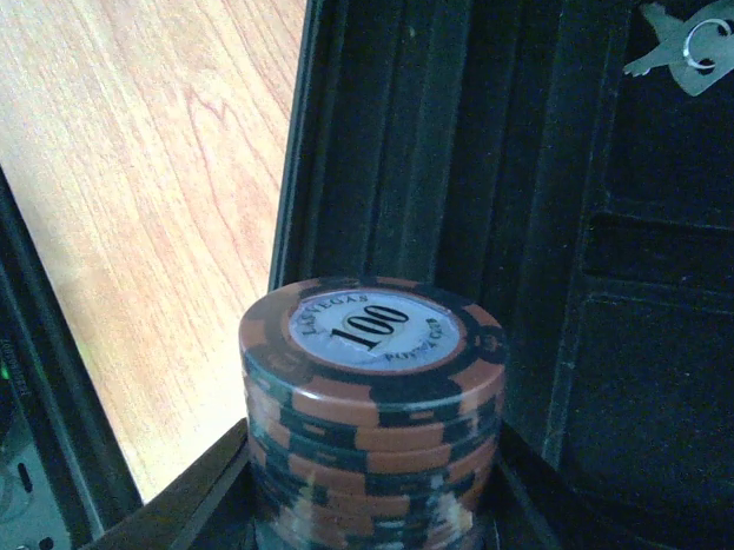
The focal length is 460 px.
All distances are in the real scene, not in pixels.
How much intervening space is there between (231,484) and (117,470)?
0.202m

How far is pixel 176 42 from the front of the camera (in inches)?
8.42

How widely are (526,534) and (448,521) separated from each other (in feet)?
0.035

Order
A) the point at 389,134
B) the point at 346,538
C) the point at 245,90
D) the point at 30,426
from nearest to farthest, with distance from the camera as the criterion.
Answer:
the point at 346,538
the point at 389,134
the point at 245,90
the point at 30,426

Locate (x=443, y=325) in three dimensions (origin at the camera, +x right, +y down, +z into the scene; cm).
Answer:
(1.2, 0.8, 7.4)

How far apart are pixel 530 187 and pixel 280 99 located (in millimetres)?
112

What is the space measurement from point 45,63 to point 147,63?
68mm

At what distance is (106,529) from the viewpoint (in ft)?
0.748

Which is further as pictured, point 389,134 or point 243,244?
point 243,244

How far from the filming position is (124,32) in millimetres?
223

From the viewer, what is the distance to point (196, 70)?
0.691ft

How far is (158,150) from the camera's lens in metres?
0.218

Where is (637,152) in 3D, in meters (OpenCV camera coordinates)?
(0.087, -0.040, 0.148)

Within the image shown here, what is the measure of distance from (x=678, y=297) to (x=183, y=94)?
0.215 meters

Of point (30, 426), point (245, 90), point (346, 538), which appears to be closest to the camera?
point (346, 538)

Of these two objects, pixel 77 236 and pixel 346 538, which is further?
pixel 77 236

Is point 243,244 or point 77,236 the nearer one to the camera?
point 243,244

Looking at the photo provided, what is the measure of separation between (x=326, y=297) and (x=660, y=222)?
0.380 ft

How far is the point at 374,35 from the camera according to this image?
16.8 cm

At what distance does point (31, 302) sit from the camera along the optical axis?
242 millimetres

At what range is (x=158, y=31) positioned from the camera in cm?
21.7

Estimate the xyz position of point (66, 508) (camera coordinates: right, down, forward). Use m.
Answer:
(-0.153, 0.119, 0.231)

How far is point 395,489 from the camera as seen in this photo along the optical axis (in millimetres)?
61
